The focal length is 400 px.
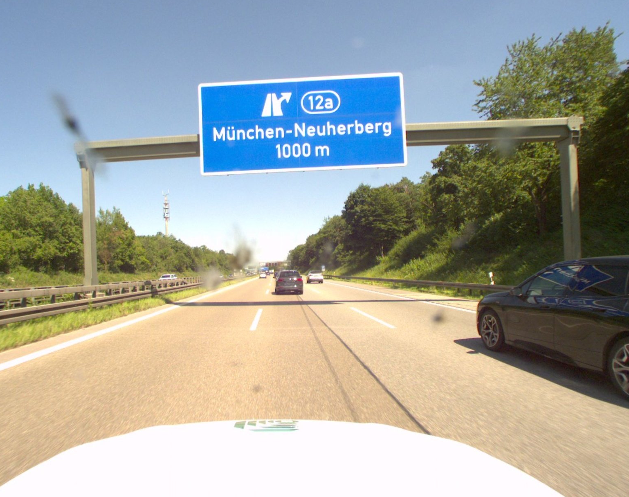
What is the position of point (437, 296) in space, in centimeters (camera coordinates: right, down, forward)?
(674, 276, 2364)

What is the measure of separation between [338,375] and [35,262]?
194 ft

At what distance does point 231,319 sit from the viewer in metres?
12.6

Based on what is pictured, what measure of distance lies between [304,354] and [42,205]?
62041mm

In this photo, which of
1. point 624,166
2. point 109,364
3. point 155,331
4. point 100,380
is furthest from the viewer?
point 624,166

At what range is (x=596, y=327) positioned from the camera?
213 inches

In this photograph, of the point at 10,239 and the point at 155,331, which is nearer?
the point at 155,331

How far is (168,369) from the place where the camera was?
235 inches

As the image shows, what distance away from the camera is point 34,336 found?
808 cm

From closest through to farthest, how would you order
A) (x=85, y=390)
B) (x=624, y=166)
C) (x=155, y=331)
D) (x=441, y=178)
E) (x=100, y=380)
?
(x=85, y=390) → (x=100, y=380) → (x=155, y=331) → (x=624, y=166) → (x=441, y=178)

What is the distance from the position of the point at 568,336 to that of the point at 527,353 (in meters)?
1.07

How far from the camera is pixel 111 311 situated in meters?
12.7

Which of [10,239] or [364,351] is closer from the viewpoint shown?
[364,351]

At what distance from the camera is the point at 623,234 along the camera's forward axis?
2321 cm

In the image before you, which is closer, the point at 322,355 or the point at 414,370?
the point at 414,370

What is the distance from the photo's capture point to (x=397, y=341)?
28.4 ft

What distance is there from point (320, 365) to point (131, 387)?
2.90 m

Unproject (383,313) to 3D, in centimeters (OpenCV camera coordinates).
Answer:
(228, 227, 1417)

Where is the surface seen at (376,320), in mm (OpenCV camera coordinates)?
(1786, 2174, 12266)

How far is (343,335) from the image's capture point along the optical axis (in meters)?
9.48

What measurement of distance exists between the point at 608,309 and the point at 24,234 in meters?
61.3

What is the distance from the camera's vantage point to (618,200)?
28.5 m

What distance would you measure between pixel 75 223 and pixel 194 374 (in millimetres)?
68987
